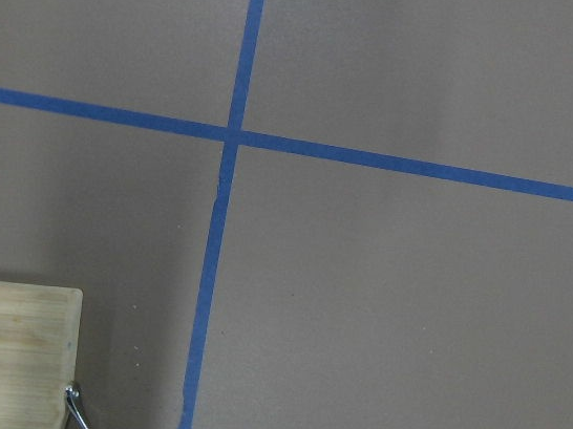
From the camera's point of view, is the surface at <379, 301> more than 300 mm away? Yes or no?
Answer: Yes
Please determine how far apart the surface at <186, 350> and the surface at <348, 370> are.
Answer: The actual distance between the surface at <186, 350> and the surface at <348, 370> is close to 118 mm.
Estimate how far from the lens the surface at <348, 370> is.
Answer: From the viewpoint of this photo, the surface at <348, 370> is 354 mm away.
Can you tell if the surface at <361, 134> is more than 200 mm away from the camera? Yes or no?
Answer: Yes
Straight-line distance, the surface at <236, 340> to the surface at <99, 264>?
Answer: Straight-line distance, the surface at <236, 340> to the surface at <99, 264>: 111 mm.
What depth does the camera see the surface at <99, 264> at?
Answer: The distance between the lens and the surface at <99, 264> is 338 mm.
